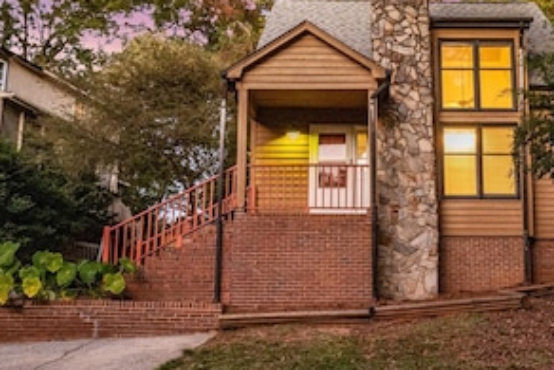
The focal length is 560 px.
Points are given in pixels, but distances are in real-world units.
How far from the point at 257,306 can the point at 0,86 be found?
14.4 metres

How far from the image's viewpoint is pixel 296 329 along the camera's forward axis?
812 cm

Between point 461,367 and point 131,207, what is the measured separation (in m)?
16.3

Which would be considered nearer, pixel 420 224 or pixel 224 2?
pixel 420 224

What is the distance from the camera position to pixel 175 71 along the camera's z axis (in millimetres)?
16235

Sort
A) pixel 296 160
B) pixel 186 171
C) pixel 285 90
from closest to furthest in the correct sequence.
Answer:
pixel 285 90, pixel 296 160, pixel 186 171

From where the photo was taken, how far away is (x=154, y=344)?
7900 millimetres

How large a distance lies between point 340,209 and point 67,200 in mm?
7432

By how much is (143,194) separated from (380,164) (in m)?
11.2

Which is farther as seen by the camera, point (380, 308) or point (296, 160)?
point (296, 160)

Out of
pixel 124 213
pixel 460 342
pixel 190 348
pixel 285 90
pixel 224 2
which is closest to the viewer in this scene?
pixel 460 342

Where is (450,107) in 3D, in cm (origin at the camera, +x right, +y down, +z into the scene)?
(360, -161, 1136)

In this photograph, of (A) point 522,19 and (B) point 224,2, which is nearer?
(A) point 522,19

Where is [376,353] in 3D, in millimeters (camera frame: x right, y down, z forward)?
(1158, 1989, 6290)

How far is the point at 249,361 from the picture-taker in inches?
256

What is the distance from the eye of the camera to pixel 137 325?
8738mm

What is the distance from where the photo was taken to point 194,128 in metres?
15.9

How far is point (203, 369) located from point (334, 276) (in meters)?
3.40

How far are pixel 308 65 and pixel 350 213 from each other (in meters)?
2.79

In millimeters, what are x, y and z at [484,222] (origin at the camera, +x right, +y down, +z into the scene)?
(4065, 721, 10401)

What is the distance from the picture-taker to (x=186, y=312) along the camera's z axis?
8.72m

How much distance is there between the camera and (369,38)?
12.7 meters

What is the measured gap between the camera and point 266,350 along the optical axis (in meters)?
6.97
